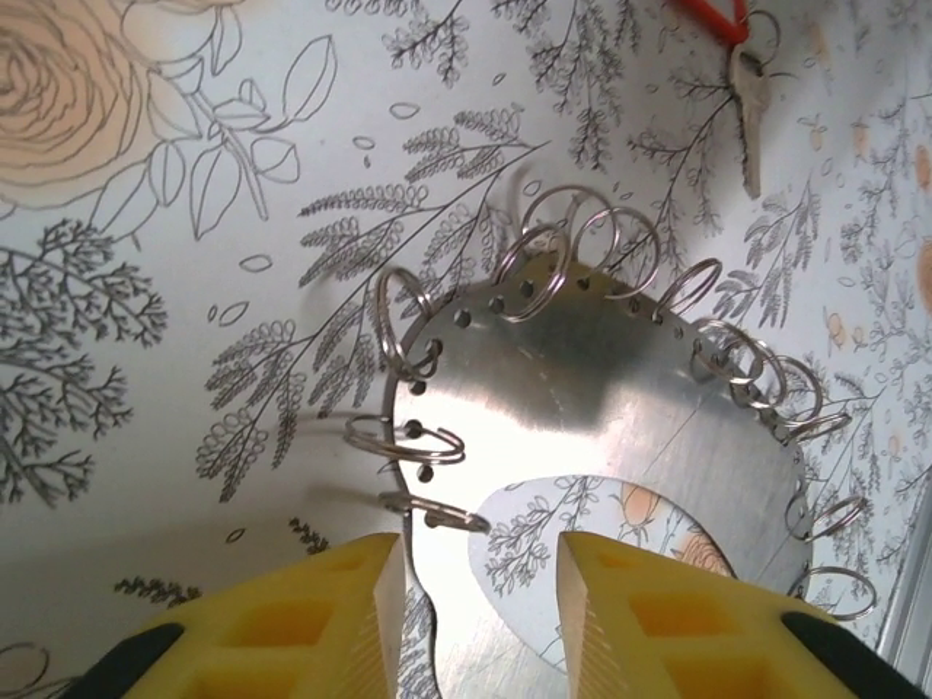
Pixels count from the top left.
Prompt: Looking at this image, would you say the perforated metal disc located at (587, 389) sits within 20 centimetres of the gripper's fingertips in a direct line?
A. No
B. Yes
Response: B

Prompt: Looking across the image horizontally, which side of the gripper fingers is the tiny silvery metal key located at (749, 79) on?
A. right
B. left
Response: A

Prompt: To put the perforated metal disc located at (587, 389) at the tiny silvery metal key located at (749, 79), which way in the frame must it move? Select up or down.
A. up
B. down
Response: A

